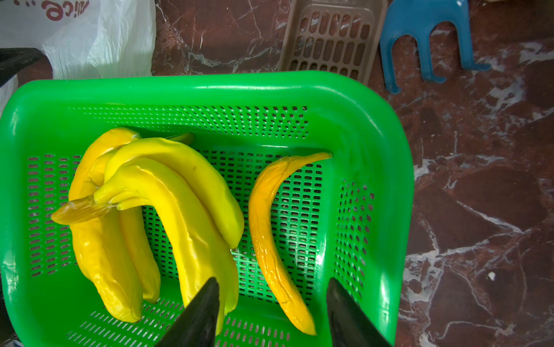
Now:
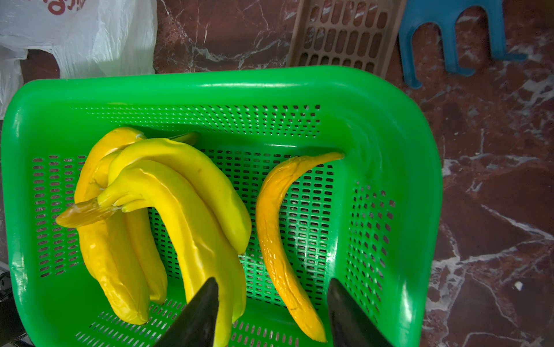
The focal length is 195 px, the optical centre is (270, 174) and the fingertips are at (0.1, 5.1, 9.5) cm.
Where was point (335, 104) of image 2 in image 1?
[322, 106]
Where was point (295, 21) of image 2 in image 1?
[286, 30]
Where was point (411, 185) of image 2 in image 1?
[386, 178]
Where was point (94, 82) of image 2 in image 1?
[92, 83]
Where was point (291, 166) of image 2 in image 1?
[282, 165]
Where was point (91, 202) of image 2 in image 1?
[87, 199]
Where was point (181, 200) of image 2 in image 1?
[177, 195]
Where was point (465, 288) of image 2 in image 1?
[445, 279]
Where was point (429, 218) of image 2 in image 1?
[403, 210]
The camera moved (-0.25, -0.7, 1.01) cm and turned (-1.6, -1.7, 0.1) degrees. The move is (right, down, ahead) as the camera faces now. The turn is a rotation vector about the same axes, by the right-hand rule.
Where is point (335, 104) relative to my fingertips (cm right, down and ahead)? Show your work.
Same point in image 1: (322, 106)
Lens distortion: small
With the camera's turn undone = (322, 106) rotated by (1.6, 1.7, -0.1) degrees = (329, 99)
Shift in x = 329 - 335 = -6 px, too small to triangulate
Depth by eye ≈ 12.1 cm
Right of the camera ≈ 4.1 cm
Down from the camera ≈ -4.1 cm
From the fingertips = (right, down, depth) - fingertips = (4.1, -4.1, 12.1) - (0.1, 5.1, 9.5) = (4.0, -9.2, 2.6) cm
Between the fingers? no
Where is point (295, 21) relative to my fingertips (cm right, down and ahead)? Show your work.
Same point in image 1: (286, 30)
Lens distortion: small
With the camera's turn undone = (286, 30) rotated by (1.6, 1.7, -0.1) degrees = (292, 21)
Shift in x = 292 - 295 = -3 px, too small to triangulate
Depth by eye ≈ 18.5 cm
Right of the camera ≈ 2.4 cm
Down from the camera ≈ -13.6 cm
From the fingertips = (right, down, depth) - fingertips = (2.4, -13.6, 18.5) - (0.1, 5.1, 9.5) = (2.3, -18.7, 9.0) cm
Between the fingers? no
